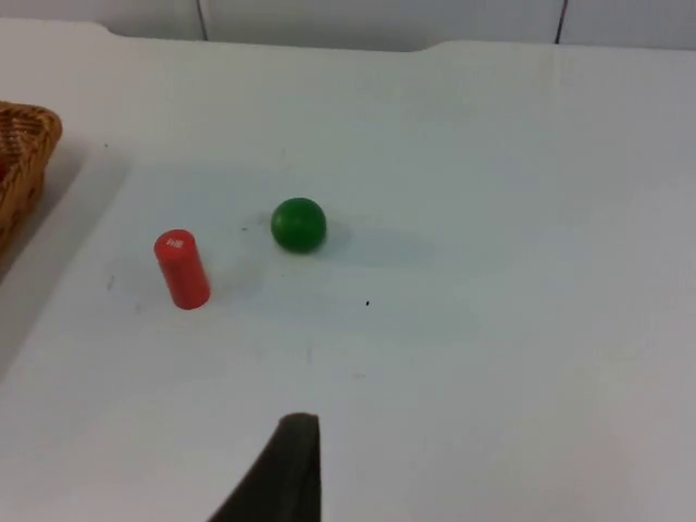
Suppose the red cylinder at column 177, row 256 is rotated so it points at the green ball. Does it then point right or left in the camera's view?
right
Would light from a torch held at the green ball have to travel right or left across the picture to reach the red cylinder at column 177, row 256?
left
